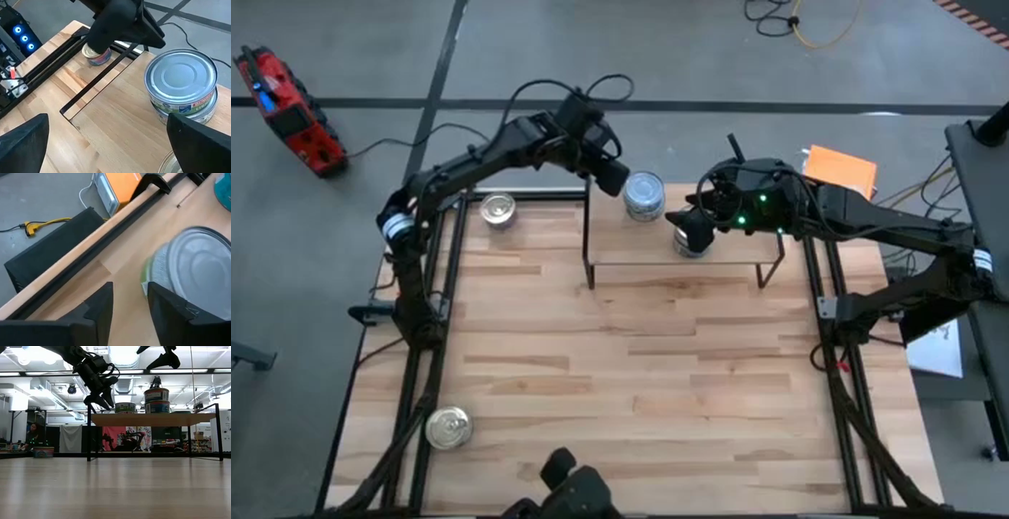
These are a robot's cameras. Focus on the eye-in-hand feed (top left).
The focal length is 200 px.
Prompt: Does the TCP fall short of the green label at (198, 106) after 0.08 meters along its heading?
Response: Yes

Prompt: Left/right offset of the green label at (198, 106) with respect to the end effector, in m? Round it.
Response: Right 0.11 meters

